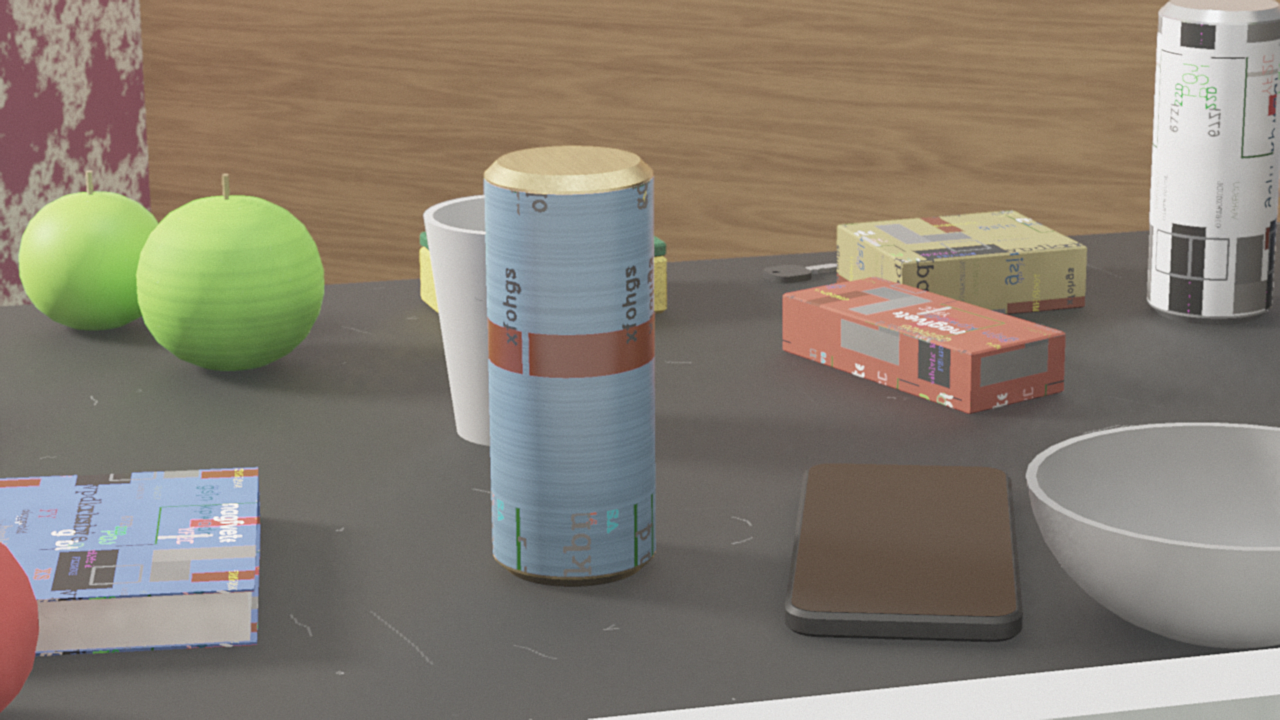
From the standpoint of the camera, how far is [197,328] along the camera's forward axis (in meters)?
1.11

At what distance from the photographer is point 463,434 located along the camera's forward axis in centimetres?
105.2

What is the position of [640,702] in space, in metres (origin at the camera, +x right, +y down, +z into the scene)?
(0.000, 0.098, 0.808)

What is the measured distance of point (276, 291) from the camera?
1.11m

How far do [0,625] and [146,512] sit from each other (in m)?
0.15

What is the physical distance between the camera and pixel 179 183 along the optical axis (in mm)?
5170

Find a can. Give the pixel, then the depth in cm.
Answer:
[1215,161], 117.6 cm

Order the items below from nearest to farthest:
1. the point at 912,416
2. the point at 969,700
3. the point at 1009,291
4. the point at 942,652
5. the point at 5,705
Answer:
the point at 969,700, the point at 5,705, the point at 942,652, the point at 912,416, the point at 1009,291

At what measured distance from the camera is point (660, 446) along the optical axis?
104.1 centimetres

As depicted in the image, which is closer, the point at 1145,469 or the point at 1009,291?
the point at 1145,469

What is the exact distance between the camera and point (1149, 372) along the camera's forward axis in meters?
1.13

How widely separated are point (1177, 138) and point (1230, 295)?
7.1 centimetres

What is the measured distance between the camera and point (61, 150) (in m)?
4.94

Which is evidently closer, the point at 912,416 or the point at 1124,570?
the point at 1124,570

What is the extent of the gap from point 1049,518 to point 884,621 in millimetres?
59

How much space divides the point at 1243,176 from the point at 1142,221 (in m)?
3.30

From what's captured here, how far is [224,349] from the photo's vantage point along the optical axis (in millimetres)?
1115

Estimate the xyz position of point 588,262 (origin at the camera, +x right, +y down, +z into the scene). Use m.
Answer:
(-0.016, -0.030, 0.867)
